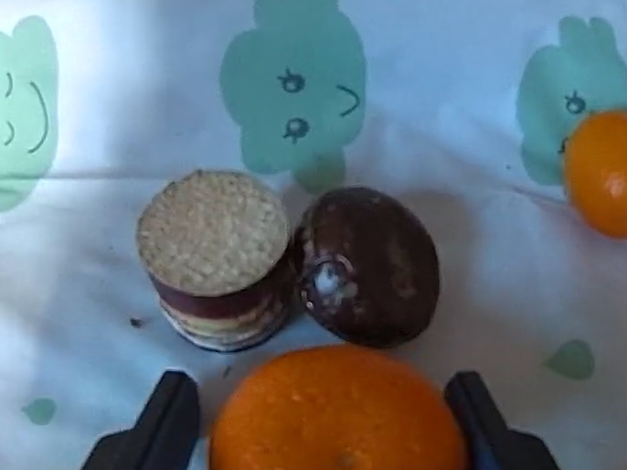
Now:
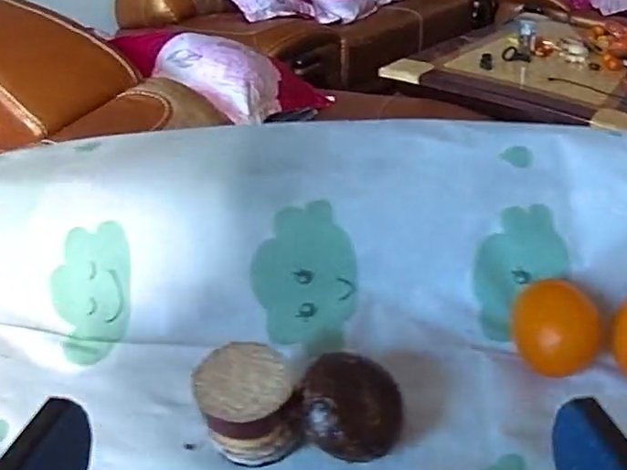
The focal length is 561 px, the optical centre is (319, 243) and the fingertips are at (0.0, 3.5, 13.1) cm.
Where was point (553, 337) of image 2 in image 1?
[622, 185]
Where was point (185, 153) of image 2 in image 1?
out of view
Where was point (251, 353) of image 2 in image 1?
[225, 187]
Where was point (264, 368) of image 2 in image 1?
[244, 209]
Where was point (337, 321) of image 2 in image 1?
[336, 144]
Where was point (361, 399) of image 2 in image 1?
[388, 257]
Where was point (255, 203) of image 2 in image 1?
out of view
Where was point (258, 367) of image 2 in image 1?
[235, 207]
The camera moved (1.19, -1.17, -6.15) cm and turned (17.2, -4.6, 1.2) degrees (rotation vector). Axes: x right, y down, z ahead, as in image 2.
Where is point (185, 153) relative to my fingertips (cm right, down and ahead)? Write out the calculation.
Same point in image 1: out of view, so can't triangulate
Depth by eye ≈ 25.3 cm
Right of the camera ≈ -6.2 cm
Down from the camera ≈ -4.2 cm
From the fingertips = (right, down, depth) - fingertips = (-6.2, -4.2, 25.3) - (0.0, 3.5, 13.1) = (-6.2, -7.7, 12.2) cm
Between the fingers? no
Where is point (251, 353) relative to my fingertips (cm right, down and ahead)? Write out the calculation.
Same point in image 1: (225, 187)
Lens distortion: small
Corrected for the turn = (225, 187) rotated by (-17.2, 4.6, -1.2) degrees = (271, 358)
Parallax in x = 271 - 251 = 20 px
Pixels from centre = 271 - 319 = -48 px
Depth = (focal length × move right - pixels from centre × move ahead) / parallax = (561 × 1.19 - (-48) × (-6.15)) / 20 = (667.59 - 295.2) / 20 = 372.39 / 20 = 18.6 cm
Right of the camera = (x - centre x) × depth / focal length = (251 - 319) × 18.6 / 561 = -2.3 cm
Down from the camera = (y - centre y) × depth / focal length = (353 - 243) × 18.6 / 561 = 3.6 cm
From the fingertips = (right, down, depth) - fingertips = (-2.3, 3.6, 18.6) - (0.0, 3.5, 13.1) = (-2.3, 0.1, 5.5) cm
Between the fingers? no
